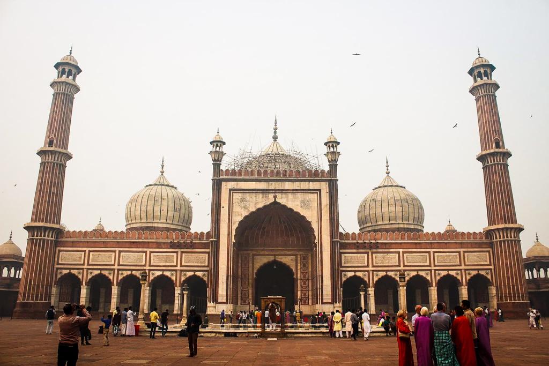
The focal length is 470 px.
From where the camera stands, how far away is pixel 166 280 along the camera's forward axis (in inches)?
1179

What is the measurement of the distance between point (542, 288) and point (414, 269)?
10738 millimetres

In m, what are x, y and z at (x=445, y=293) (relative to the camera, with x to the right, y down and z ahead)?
(10.81, 6.97, 29.91)

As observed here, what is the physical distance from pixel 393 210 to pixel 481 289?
826 centimetres

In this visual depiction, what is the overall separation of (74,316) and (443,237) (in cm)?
2557

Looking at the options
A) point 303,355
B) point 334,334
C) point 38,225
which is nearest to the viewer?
point 303,355

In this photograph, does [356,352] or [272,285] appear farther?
[272,285]

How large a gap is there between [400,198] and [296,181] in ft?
34.4

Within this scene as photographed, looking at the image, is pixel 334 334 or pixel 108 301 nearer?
pixel 334 334

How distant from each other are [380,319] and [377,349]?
9197 millimetres

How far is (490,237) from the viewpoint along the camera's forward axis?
28250mm

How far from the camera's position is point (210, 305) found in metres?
26.3

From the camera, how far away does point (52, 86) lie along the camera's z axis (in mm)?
30844

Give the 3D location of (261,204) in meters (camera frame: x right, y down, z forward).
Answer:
(-0.78, 1.30, 28.05)

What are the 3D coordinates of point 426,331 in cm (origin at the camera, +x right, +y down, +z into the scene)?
(226, 222, 705)

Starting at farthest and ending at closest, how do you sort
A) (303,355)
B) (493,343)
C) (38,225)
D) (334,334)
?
(38,225), (334,334), (493,343), (303,355)

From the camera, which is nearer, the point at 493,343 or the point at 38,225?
the point at 493,343

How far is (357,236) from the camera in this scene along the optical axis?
93.6ft

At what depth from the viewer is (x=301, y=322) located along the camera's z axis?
23844 mm

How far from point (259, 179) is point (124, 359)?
19151 mm

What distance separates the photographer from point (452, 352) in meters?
6.98

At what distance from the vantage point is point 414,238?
28672mm

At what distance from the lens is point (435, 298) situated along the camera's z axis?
27.7 metres
